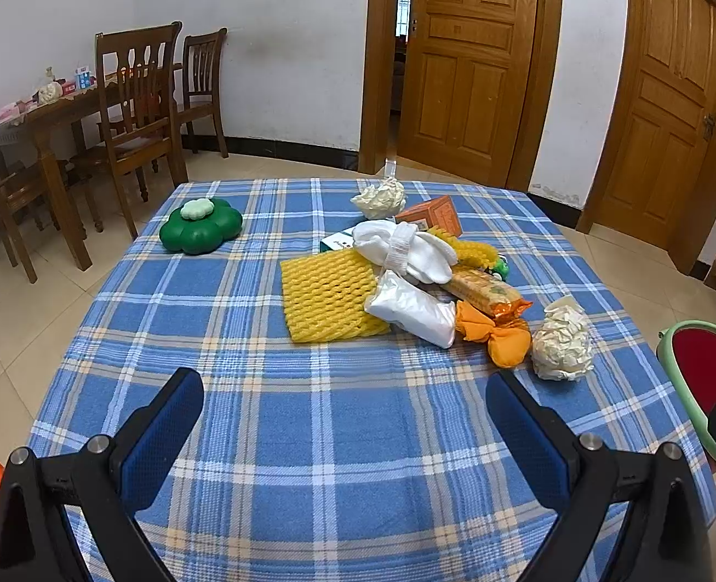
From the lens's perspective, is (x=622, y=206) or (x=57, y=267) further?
(x=622, y=206)

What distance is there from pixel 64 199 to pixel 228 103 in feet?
4.504

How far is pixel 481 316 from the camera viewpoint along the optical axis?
0.813 ft

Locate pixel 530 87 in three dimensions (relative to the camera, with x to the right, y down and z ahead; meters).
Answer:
(0.910, -1.039, 1.355)

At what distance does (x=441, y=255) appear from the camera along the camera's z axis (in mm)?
270

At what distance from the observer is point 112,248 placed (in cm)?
124.5

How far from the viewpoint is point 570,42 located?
3.418 ft

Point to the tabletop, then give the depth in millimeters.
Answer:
(330, 487), 171 millimeters

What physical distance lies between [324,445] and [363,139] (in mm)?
1879

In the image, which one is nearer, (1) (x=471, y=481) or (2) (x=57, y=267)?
(1) (x=471, y=481)

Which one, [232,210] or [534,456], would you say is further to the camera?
[232,210]

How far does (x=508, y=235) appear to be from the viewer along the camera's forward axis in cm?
39.2

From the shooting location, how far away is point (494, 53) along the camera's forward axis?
1426 millimetres

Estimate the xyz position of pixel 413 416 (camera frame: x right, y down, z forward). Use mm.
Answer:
(37, 83, 210)

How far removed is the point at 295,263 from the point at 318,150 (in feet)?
6.137

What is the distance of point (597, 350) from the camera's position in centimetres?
25.2

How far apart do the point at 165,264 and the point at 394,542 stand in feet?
1.057

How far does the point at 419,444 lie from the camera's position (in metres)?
0.195
